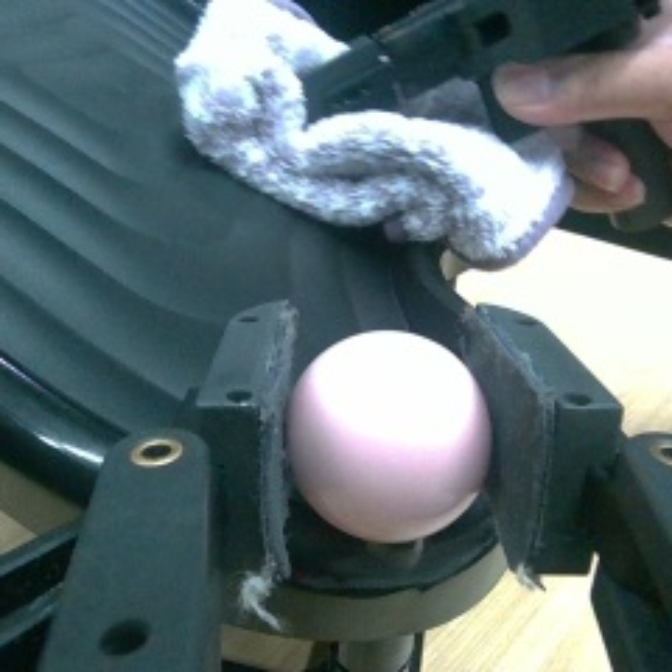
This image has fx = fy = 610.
Input: Does a 0.7 inches opening suffice to grasp the pink ball knob at pixel 390,432 across its width?
Output: no
